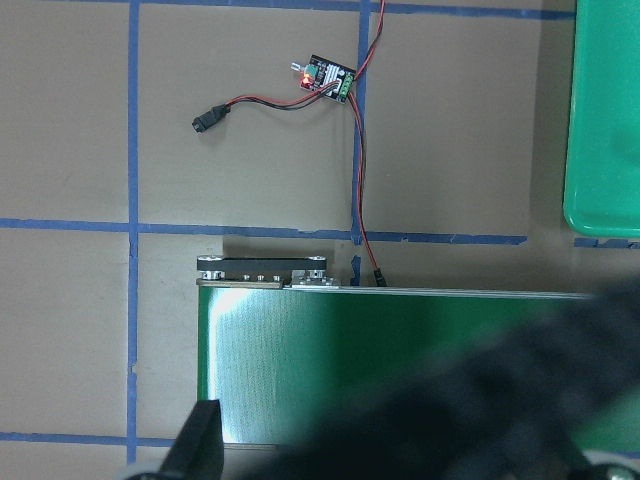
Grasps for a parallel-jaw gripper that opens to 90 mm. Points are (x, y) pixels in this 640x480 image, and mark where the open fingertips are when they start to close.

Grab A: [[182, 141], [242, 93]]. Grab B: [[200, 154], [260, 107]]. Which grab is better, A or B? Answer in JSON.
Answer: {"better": "A", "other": "misses"}

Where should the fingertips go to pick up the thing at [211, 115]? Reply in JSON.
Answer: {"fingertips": [[201, 104], [223, 132]]}

